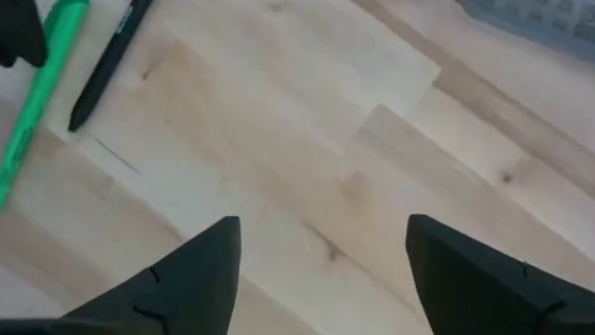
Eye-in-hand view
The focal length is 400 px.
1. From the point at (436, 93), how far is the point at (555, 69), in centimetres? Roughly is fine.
8 centimetres
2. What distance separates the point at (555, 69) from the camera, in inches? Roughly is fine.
10 inches
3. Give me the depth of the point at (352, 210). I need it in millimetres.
244 millimetres
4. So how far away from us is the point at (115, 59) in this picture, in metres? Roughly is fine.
0.24 metres
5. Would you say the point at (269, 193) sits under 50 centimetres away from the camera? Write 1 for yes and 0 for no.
1
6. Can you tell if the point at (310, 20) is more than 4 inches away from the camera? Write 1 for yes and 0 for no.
1
